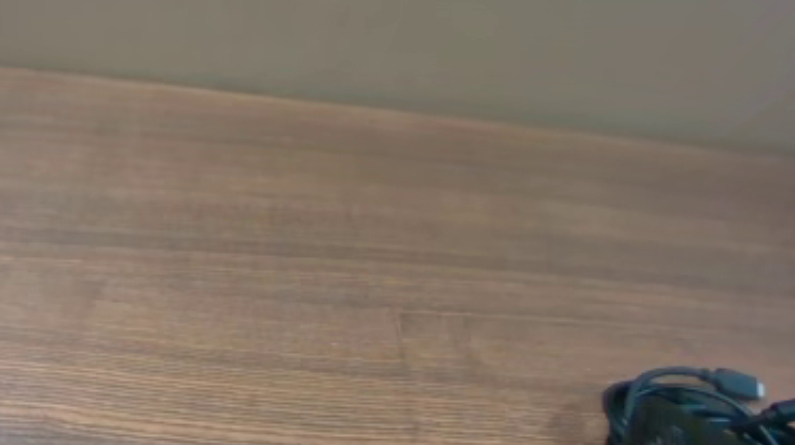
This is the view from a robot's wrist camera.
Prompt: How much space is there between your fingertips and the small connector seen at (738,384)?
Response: About 35.4 cm from the small connector seen at (738,384).

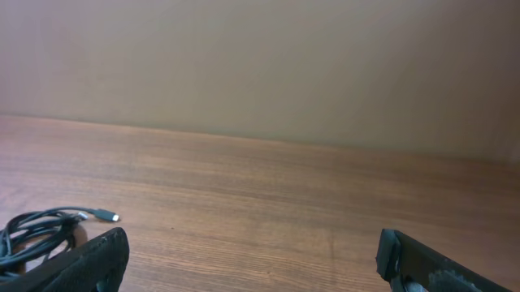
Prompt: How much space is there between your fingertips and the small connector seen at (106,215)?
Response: About 34.4 cm from the small connector seen at (106,215).

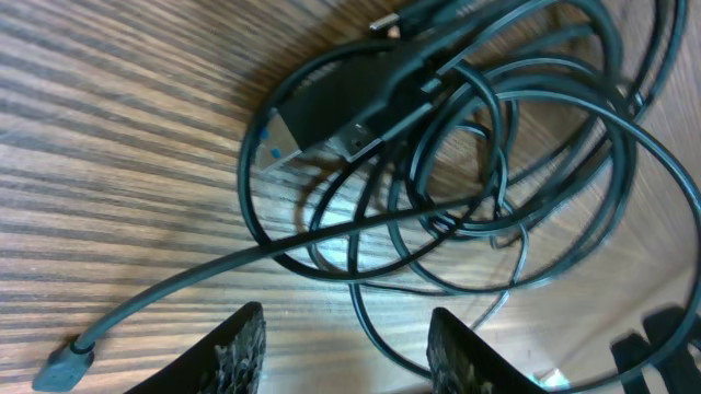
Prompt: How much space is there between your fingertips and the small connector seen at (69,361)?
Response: About 9.6 cm from the small connector seen at (69,361).

